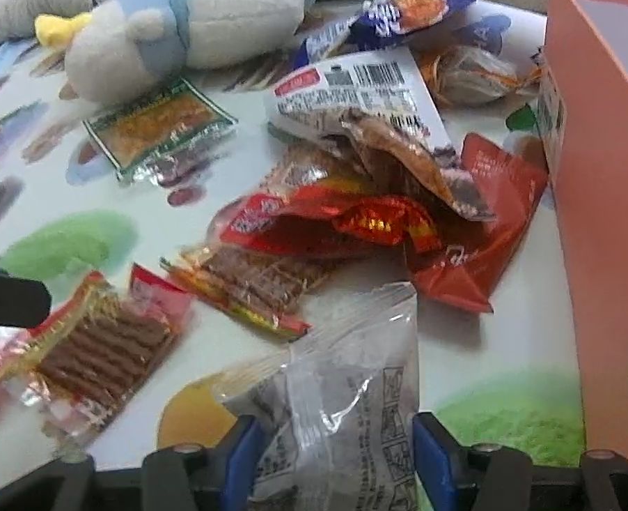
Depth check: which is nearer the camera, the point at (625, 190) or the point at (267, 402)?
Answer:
point at (267, 402)
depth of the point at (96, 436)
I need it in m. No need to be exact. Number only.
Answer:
0.21
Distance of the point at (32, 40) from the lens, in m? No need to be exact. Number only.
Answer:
0.69
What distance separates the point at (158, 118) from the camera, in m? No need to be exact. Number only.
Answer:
0.40
